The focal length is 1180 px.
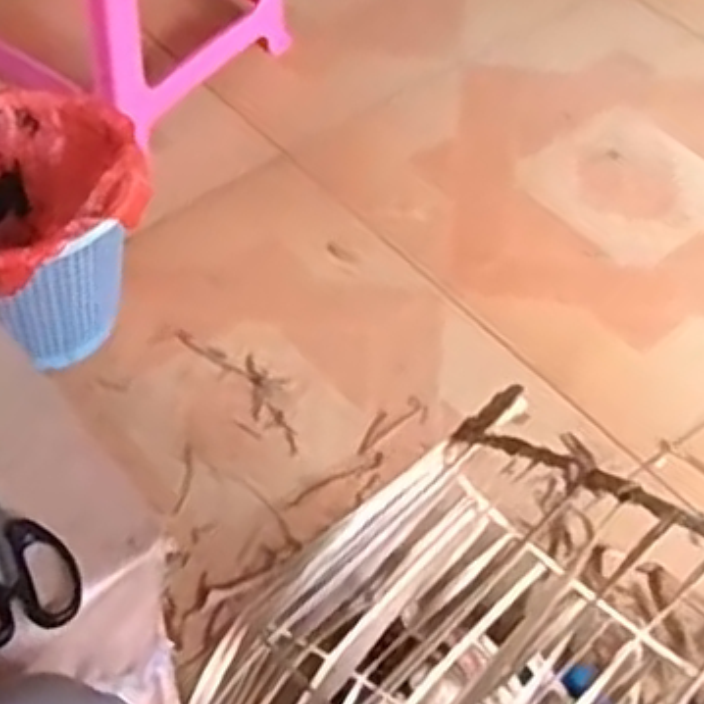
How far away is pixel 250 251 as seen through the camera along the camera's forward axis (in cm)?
140.9

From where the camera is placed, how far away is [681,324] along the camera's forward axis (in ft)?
4.495

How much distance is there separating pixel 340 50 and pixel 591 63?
322 mm

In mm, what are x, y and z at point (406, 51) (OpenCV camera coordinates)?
(65, -392, 1613)

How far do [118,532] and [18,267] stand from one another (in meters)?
0.481

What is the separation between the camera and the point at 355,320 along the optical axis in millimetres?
1375

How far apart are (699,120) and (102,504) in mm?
1116

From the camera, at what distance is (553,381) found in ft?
4.414

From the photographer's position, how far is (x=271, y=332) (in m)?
1.341

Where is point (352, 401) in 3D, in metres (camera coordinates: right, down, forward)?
(-0.003, 0.054, 1.295)

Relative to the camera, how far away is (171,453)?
48.22 inches

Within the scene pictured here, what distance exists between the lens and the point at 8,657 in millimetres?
613

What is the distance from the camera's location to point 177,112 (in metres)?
1.507

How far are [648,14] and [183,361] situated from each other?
851mm

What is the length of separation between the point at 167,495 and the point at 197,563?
0.087m

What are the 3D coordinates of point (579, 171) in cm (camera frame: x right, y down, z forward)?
(26.7, -21.5, 150.7)

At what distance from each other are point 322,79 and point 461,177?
0.776 ft

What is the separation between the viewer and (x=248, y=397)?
127.8cm
